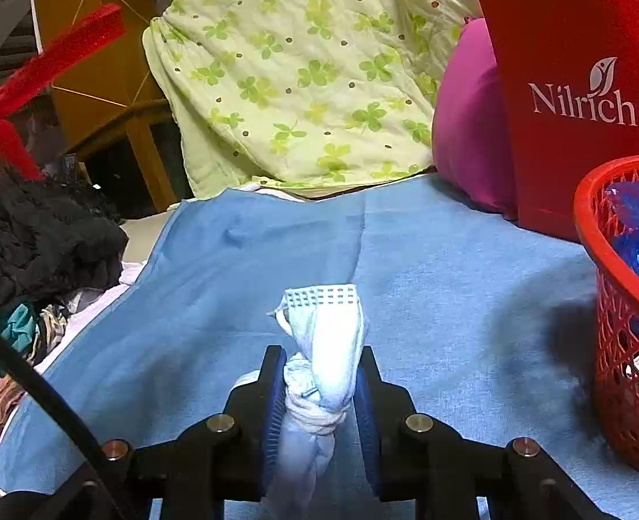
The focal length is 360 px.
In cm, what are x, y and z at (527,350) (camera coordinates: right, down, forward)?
(16.5, 7.1, 23.9)

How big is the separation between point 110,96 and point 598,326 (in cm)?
134.5

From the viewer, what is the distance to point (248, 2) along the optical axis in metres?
0.95

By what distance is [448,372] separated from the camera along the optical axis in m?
0.25

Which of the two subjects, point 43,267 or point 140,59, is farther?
point 140,59

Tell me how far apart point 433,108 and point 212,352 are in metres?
0.87

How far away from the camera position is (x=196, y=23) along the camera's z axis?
1001mm

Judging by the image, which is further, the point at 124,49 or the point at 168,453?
the point at 124,49

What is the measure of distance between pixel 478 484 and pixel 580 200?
0.541ft

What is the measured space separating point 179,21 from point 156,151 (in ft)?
1.67

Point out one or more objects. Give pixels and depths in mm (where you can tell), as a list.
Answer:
- blue cloth sheet (424,270): 397 mm
- green clover-print quilt (321,45): 962 mm
- knotted face mask (318,363): 104 mm
- magenta cushion (468,142): 480 mm
- red paper gift bag (626,84)

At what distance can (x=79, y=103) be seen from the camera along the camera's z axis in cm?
99.1

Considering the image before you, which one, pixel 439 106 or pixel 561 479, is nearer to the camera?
pixel 561 479

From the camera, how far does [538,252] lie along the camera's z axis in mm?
354

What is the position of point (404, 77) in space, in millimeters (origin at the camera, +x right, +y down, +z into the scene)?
(251, -536, 927)

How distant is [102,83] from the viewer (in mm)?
956

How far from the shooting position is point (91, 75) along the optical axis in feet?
3.10

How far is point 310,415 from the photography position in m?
0.10
